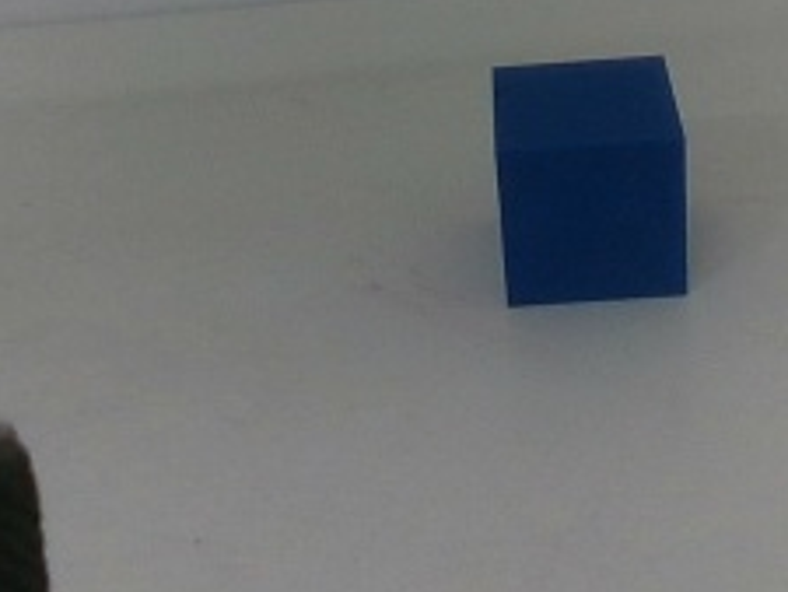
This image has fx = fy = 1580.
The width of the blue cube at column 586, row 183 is 51 millimeters.
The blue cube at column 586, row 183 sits 433 millimeters from the camera.
